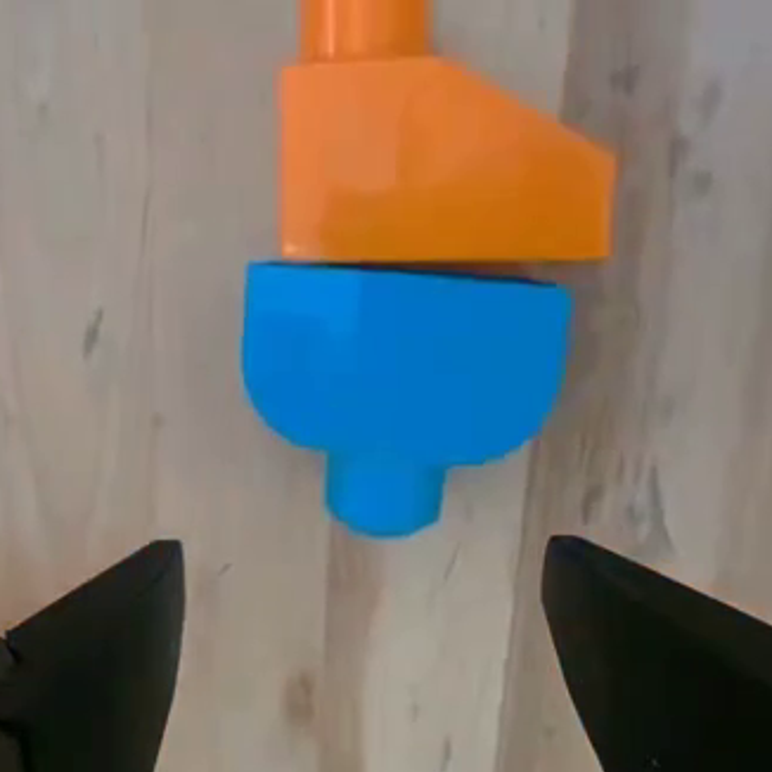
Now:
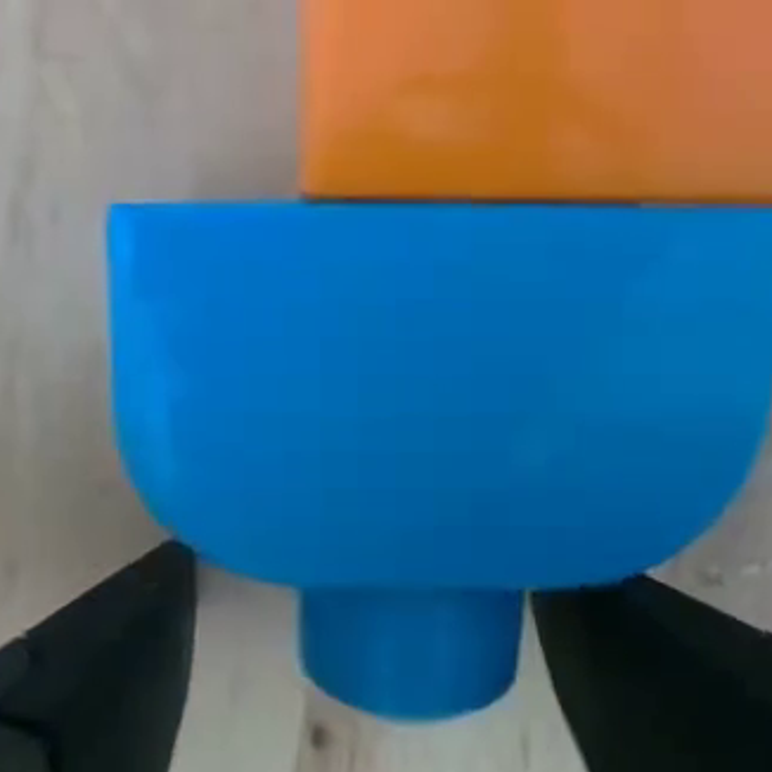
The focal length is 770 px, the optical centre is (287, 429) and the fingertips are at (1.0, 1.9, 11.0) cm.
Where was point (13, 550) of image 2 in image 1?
[158, 411]
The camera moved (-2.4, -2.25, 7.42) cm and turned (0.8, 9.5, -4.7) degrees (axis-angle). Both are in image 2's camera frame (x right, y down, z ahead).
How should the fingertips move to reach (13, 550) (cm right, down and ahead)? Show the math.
Same point in image 1: (158, 411)
Lens distortion: small
Corrected for the turn = (158, 411) rotated by (-0.8, -9.5, 4.7) degrees = (24, 405)
Parallax in y = 405 − 550 = -145 px
Pixels from centre = 405 − 429 = -24 px
Depth = (focal length × move down − pixels from centre × move ahead) / parallax = (770 × (-2.25) − (-24) × 7.42) / (-145) = (-1732.5 − (-178.08)) / (-145) = -1554.42 / (-145) = 10.7 cm
Right of the camera = (x − centre x) × depth / focal length = (13 − 287) × 10.7 / 770 = -3.8 cm
Down from the camera = (y − centre y) × depth / focal length = (550 − 429) × 10.7 / 770 = 1.7 cm
From the fingertips = (right, down, depth) − fingertips = (-3.8, 1.7, 10.7) − (1.0, 1.9, 11.0) = (-4.8, -0.2, -0.3) cm
Would the fingertips close on that exact spot? maybe
